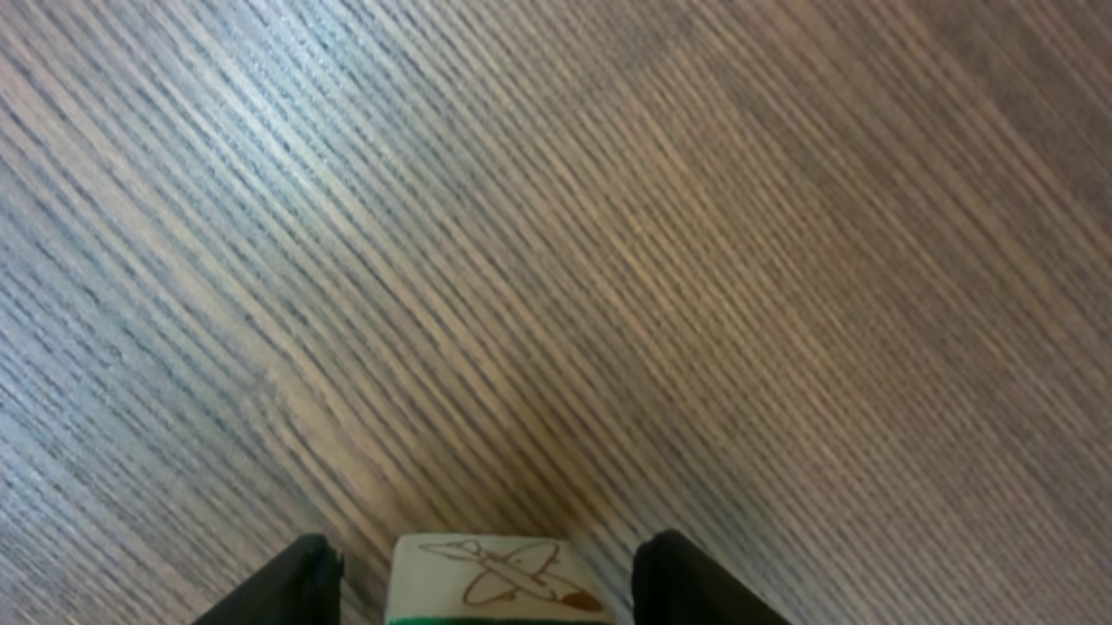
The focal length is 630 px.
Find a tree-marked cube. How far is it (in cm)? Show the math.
Pixel: (500, 624)
Edges: (387, 614), (609, 614)
Size in the image = 609 - 387 = 222 px
True size: about 2.8 cm
Distance from the camera = focal length * true size / size in the image = 630 * 2.8 / 222 = 7.9 cm
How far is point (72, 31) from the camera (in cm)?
9.9
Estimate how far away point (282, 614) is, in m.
0.076
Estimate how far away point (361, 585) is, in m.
0.106
